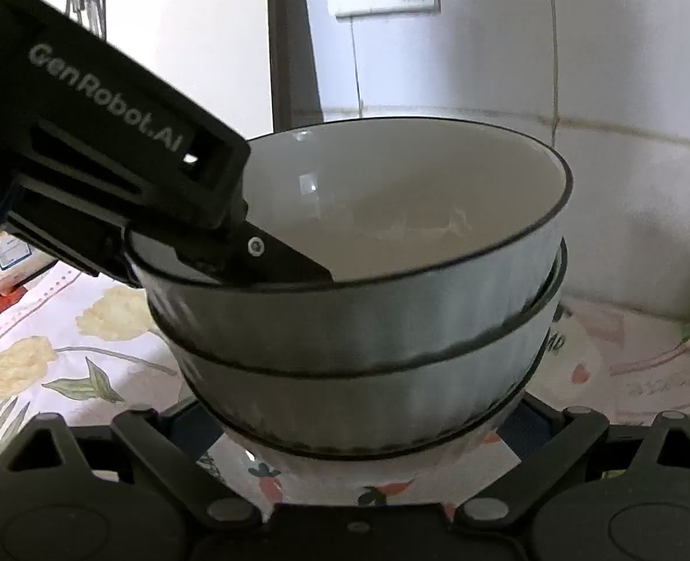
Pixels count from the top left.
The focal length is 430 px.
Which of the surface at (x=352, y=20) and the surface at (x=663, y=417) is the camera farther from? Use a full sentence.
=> Between the surface at (x=352, y=20) and the surface at (x=663, y=417), the greater distance from the camera belongs to the surface at (x=352, y=20).
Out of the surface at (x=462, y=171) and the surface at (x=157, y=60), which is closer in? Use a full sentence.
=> When the surface at (x=462, y=171) and the surface at (x=157, y=60) are compared by distance to the camera, the closer is the surface at (x=462, y=171).
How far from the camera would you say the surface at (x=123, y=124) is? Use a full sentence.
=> The depth of the surface at (x=123, y=124) is 78mm.
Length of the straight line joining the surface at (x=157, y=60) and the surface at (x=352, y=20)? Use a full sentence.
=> The 3D distance between the surface at (x=157, y=60) and the surface at (x=352, y=20) comes to 212mm.
